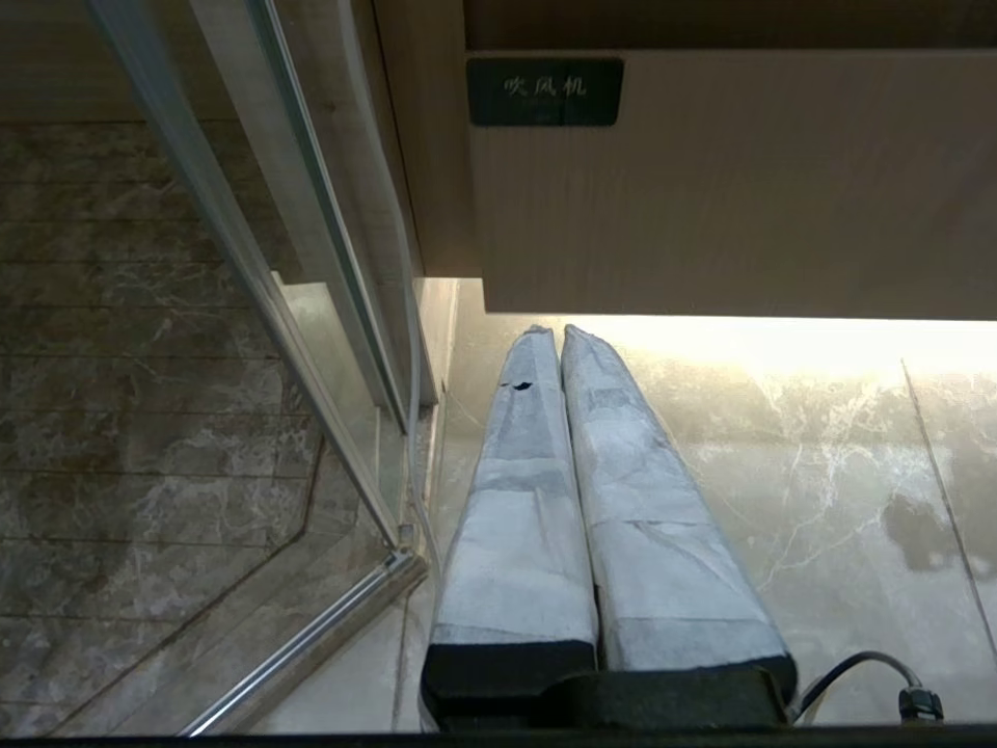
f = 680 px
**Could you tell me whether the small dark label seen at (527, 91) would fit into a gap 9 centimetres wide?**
Yes

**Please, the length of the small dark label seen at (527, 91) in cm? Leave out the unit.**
10.1

